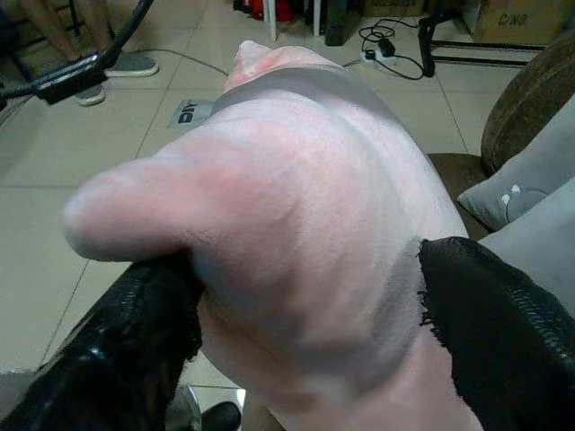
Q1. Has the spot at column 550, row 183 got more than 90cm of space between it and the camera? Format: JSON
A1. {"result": false}

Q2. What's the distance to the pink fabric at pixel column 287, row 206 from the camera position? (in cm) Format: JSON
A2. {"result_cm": 7.7}

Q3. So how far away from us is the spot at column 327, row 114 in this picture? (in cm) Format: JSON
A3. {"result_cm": 10.4}

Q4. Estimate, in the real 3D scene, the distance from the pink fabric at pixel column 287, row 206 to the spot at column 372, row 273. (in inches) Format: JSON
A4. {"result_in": 1.2}

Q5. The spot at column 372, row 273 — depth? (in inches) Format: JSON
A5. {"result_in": 3.6}

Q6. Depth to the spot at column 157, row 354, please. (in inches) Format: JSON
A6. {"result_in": 2.6}

